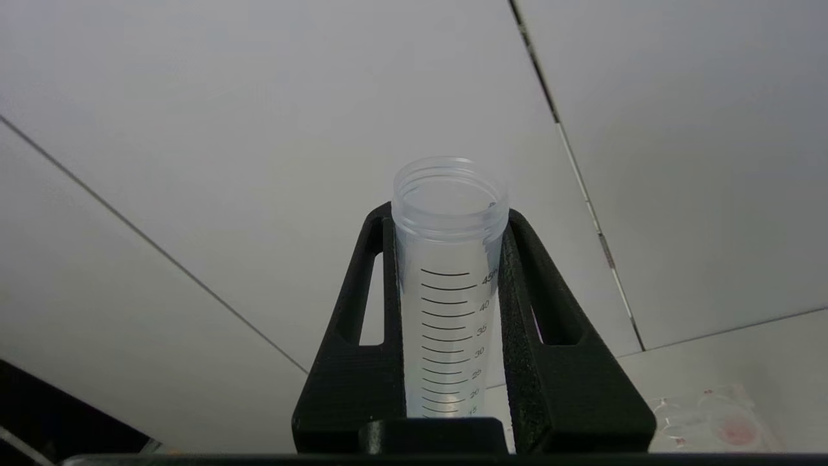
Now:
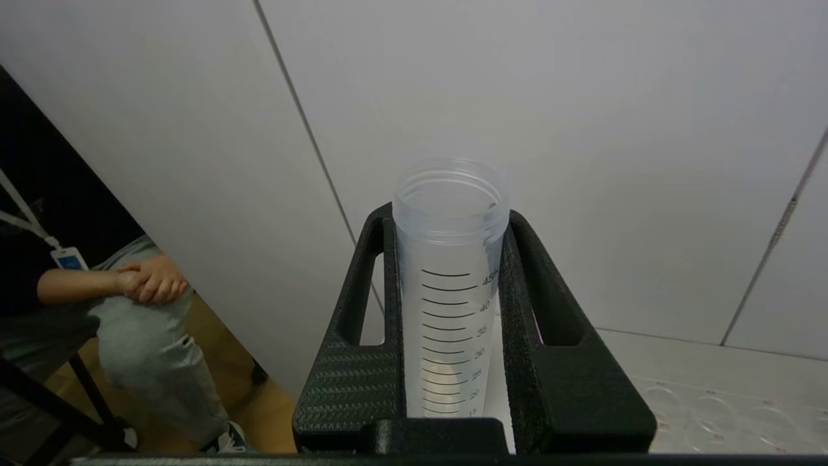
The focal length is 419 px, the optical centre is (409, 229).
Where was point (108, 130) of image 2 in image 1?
[88, 365]
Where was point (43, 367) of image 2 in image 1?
out of view
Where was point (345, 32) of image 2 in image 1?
[229, 246]
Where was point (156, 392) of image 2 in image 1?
out of view
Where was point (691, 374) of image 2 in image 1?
hidden
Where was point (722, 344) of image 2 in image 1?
[647, 352]
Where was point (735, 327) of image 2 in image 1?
[644, 336]
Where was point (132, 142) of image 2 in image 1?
[111, 367]
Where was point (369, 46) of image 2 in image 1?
[250, 248]
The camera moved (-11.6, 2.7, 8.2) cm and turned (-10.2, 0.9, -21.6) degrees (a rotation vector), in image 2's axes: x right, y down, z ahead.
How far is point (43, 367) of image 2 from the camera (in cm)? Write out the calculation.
In image 1: out of view, so can't triangulate
Depth ≈ 97.7 cm
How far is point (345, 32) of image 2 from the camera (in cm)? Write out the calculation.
In image 1: (229, 246)
Lens distortion: small
Without the rotation = (229, 246) rotated by (10.2, -0.9, 21.6) degrees = (238, 101)
Disparity in x = 238 − 345 = -107 px
Pixels from centre = 238 − 409 = -171 px
Depth = (focal length × move right − pixels from centre × move ahead) / disparity = (419 × (-11.6) − (-171) × 8.2) / (-107) = (-4860.4 − (-1402.2)) / (-107) = -3458.2 / (-107) = 32.3 cm
